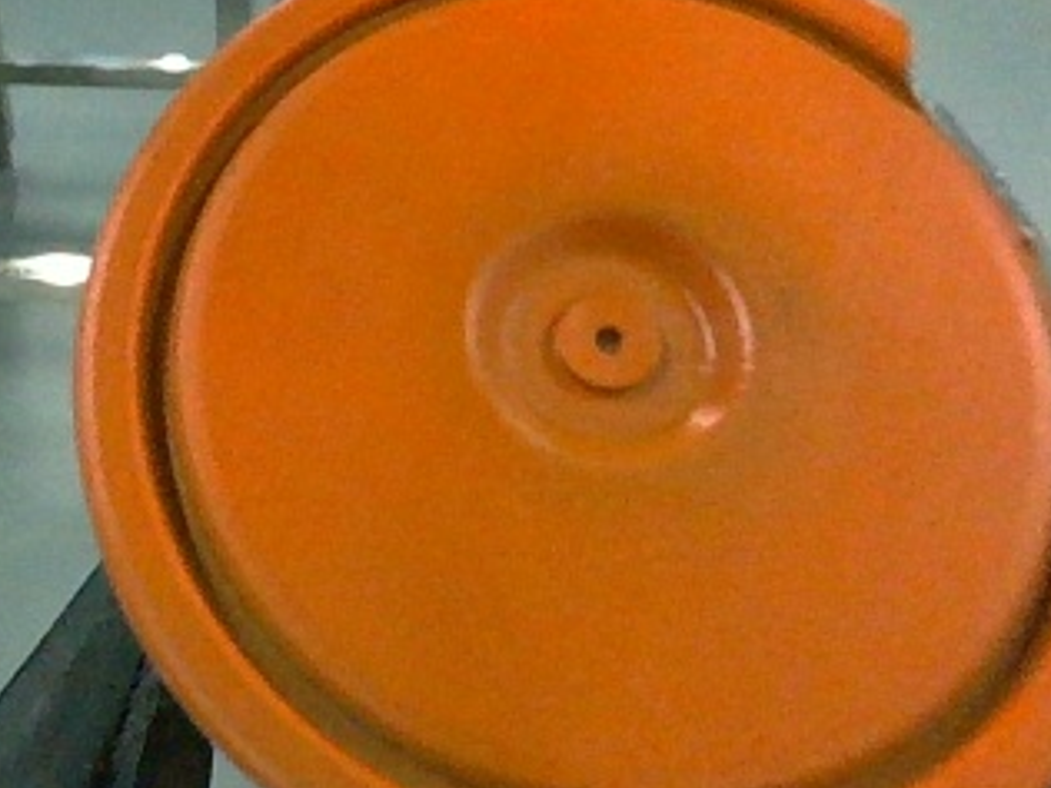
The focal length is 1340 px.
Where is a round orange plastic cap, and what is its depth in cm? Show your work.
Pixel: (580, 380)
Edges: (124, 604), (1045, 285)
Apparent span = √((1045 − 124)² + (604 − 285)²) = 975 px
Actual span ≈ 4.8 cm
Depth = focal length × actual span / apparent span = 1340 × 4.8 / 975 = 6.6 cm
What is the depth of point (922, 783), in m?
0.064
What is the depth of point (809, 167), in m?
0.067
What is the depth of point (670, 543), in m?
0.067
